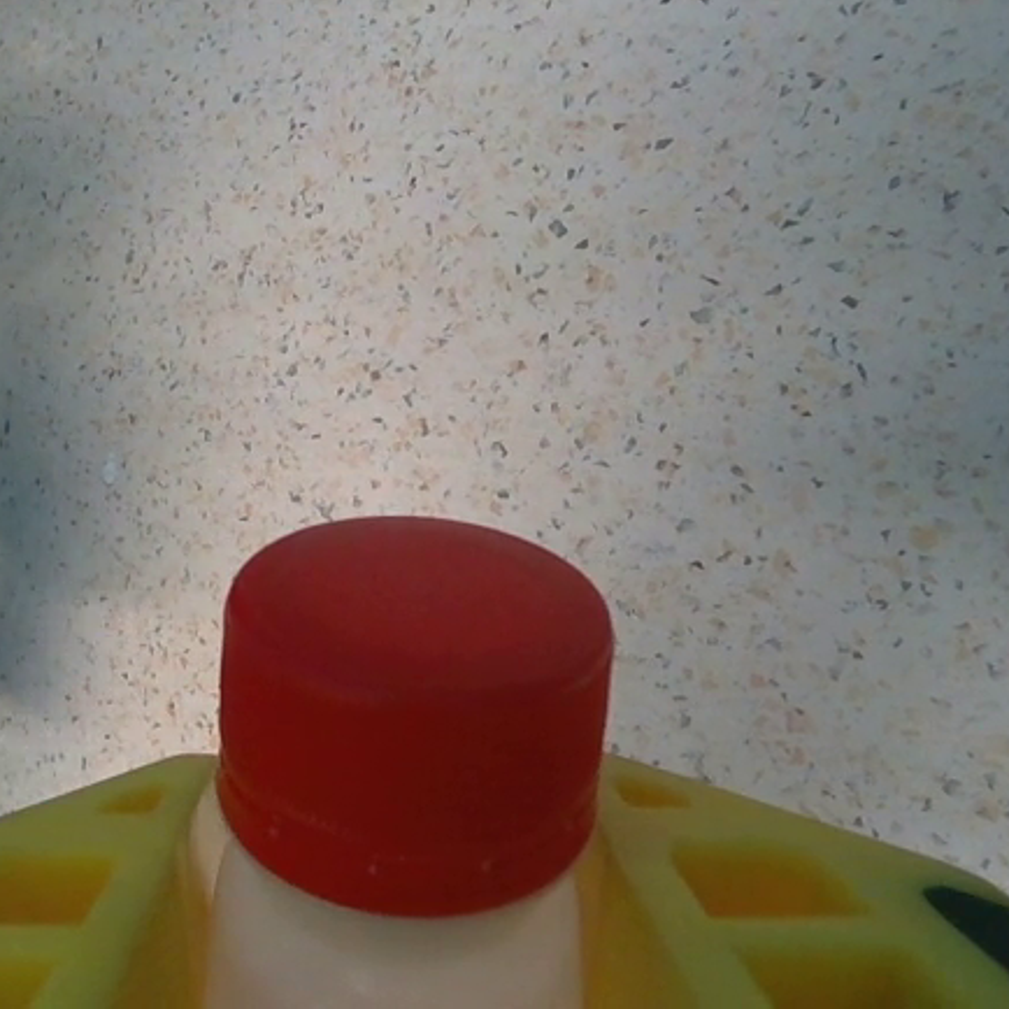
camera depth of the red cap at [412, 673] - 2.6in
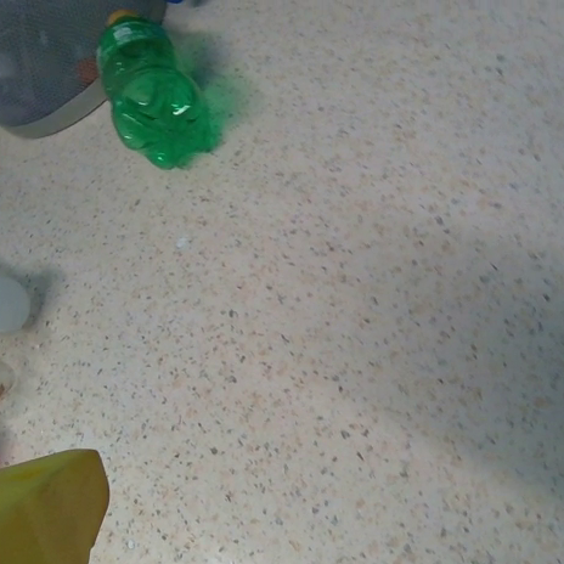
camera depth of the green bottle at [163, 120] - 11.9in
